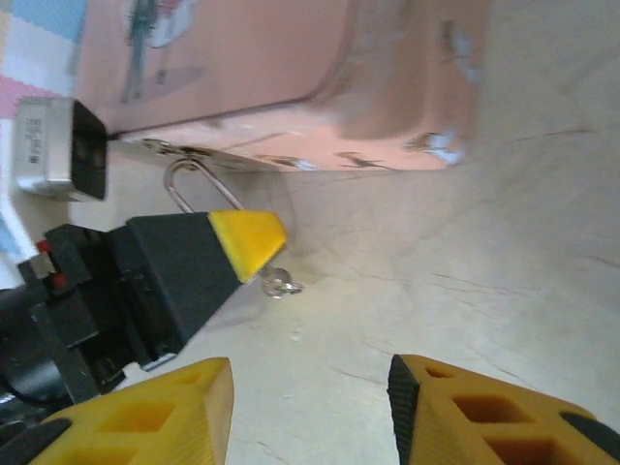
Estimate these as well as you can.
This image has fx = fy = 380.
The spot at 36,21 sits 22 in from the camera.
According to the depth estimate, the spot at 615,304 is 5 in from the camera.
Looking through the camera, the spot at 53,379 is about 6 in away.
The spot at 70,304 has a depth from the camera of 5 in.
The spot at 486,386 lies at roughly 3 in from the camera.
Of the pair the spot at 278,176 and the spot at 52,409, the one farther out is the spot at 278,176.
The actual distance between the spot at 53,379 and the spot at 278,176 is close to 6 in.
